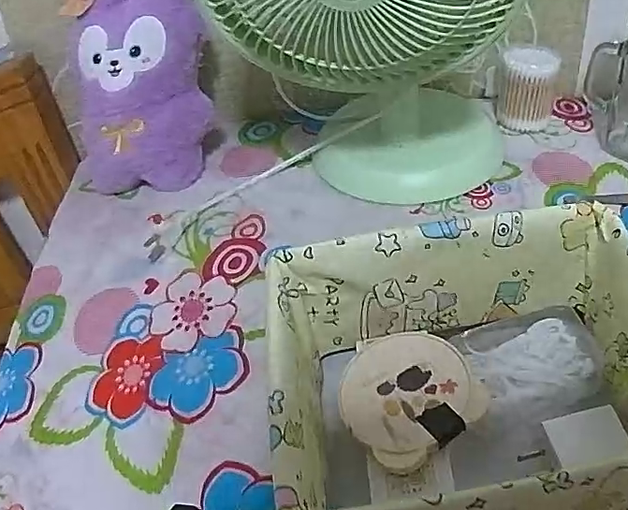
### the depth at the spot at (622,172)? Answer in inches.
Estimated at 18.6 inches.

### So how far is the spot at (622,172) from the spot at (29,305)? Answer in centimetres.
roughly 54.5 centimetres

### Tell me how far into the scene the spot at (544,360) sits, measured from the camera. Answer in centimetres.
The depth is 30.9 centimetres.

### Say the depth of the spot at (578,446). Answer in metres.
I'd estimate 0.262 metres.

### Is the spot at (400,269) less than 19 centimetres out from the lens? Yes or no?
no

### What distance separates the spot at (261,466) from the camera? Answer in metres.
0.323 metres, roughly.

